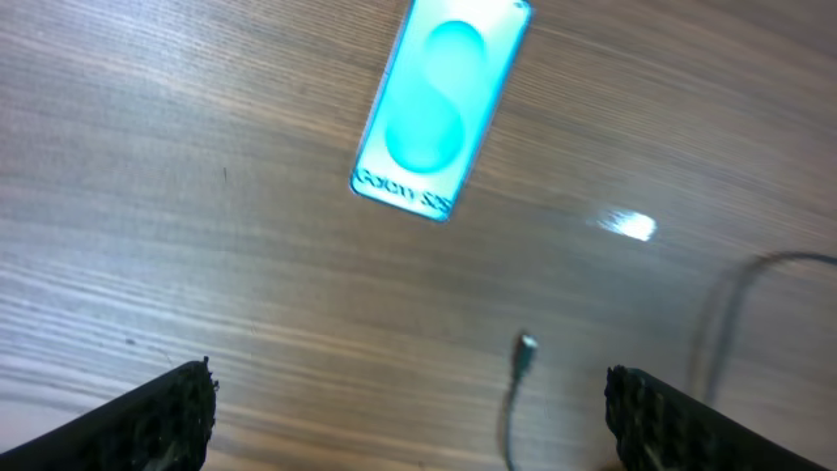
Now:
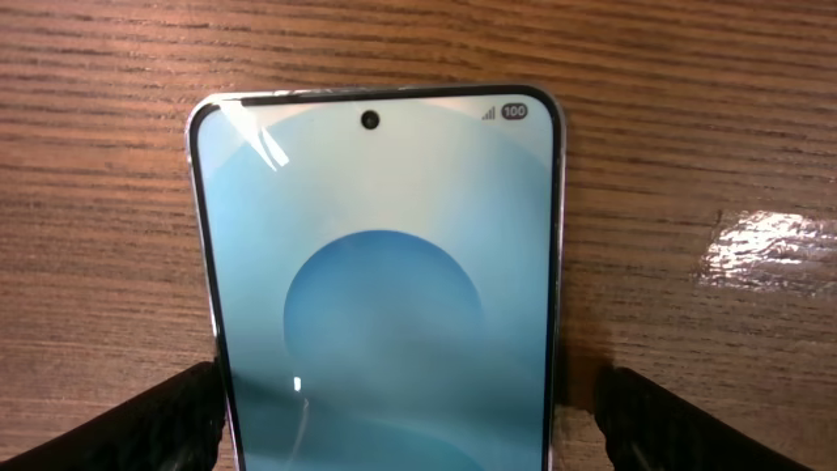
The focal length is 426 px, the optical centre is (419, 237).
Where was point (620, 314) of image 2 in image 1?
[522, 217]
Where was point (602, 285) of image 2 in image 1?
[518, 207]
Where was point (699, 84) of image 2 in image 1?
[553, 150]
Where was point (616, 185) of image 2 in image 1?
[526, 176]
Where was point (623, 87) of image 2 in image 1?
[533, 148]
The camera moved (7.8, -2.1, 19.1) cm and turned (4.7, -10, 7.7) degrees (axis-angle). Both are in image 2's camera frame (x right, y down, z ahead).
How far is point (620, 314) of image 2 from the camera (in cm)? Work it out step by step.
In image 1: (522, 217)
Lens distortion: small
Corrected for the turn = (522, 217) rotated by (-4.7, 10, -7.7) degrees = (603, 232)
Shift in y = 232 - 314 = -82 px
Pixels from centre = 232 - 237 = -5 px
Depth = (focal length * move down - pixels from centre * move ahead) / shift = (426 * (-2.1) - (-5) * 19.1) / (-82) = (-894.6 - (-95.5)) / (-82) = -799.1 / (-82) = 9.7 cm
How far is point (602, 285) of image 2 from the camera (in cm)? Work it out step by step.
In image 1: (518, 207)
Lens distortion: small
Corrected for the turn = (518, 207) rotated by (-4.7, 10, -7.7) degrees = (597, 222)
Shift in y = 222 - 285 = -63 px
Pixels from centre = 222 - 237 = -15 px
Depth = (focal length * move down - pixels from centre * move ahead) / shift = (426 * (-2.1) - (-15) * 19.1) / (-63) = (-894.6 - (-286.5)) / (-63) = -608.1 / (-63) = 9.7 cm
